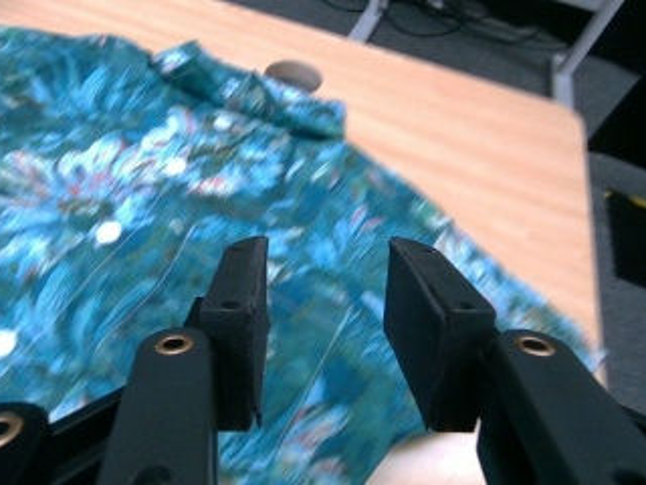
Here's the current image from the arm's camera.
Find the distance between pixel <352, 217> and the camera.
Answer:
27.8 cm
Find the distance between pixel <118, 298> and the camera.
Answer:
22.9 cm
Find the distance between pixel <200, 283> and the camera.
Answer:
24.1 cm
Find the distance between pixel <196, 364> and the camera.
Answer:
6.2 cm
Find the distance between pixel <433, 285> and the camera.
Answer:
8.0 cm
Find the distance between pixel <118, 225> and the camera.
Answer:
25.6 cm
